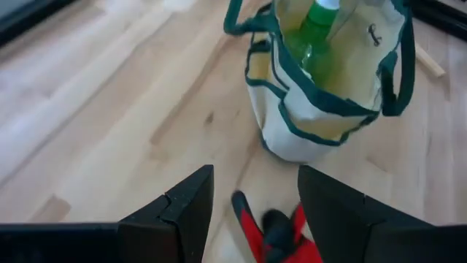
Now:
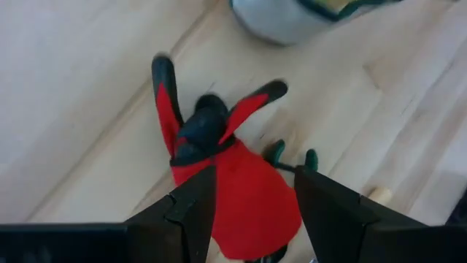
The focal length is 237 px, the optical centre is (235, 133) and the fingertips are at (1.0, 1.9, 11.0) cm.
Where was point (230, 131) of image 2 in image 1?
[299, 233]
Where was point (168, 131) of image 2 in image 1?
[254, 243]
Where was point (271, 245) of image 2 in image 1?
out of view
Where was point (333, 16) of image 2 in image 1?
[337, 143]
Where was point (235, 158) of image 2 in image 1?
[308, 252]
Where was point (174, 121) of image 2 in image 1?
[259, 232]
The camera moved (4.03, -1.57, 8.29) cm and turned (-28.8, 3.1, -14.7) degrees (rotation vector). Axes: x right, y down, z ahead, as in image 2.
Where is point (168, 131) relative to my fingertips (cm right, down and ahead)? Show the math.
Same point in image 1: (254, 243)
Lens distortion: small
Corrected for the turn = (254, 243) rotated by (28.8, -3.1, 14.7) degrees = (229, 117)
Disparity in x = 229 - 168 = 61 px
Pixels from centre = 229 - 235 = -6 px
Depth = (focal length * move right - pixels from centre * move ahead) / disparity = (237 * 4.03 - (-6) * 8.29) / 61 = (955.11 - (-49.74)) / 61 = 1004.85 / 61 = 16.5 cm
Right of the camera = (x - centre x) * depth / focal length = (168 - 235) * 16.5 / 237 = -4.7 cm
Down from the camera = (y - centre y) * depth / focal length = (131 - 133) * 16.5 / 237 = -0.1 cm
Offset = (right, down, depth) - fingertips = (-4.7, -0.1, 16.5) - (1.0, 1.9, 11.0) = (-5.7, -2.0, 5.5) cm
If I closed now, would that point be between the fingertips? no
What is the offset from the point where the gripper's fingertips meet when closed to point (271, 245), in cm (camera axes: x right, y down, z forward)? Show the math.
Same point in image 1: out of view, so can't triangulate
Depth by eye: about 16.6 cm
Right of the camera = (x - centre x) * depth / focal length = (271 - 235) * 16.6 / 237 = 2.5 cm
Down from the camera = (y - centre y) * depth / focal length = (245 - 133) * 16.6 / 237 = 7.8 cm
Offset = (right, down, depth) - fingertips = (2.5, 7.8, 16.6) - (1.0, 1.9, 11.0) = (1.5, 5.9, 5.6) cm
If I closed now, would that point be between the fingertips? no
